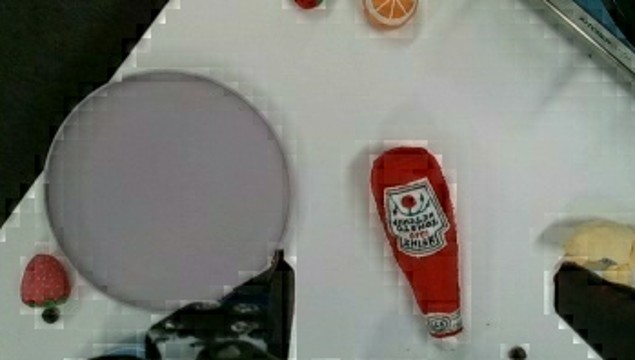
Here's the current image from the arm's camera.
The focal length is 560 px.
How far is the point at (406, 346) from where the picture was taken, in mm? 515 mm
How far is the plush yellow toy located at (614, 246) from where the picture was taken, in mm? 498 mm
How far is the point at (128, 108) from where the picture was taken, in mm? 520 mm
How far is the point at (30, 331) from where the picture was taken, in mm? 522 mm
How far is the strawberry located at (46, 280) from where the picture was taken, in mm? 517 mm
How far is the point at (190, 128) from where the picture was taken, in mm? 522 mm
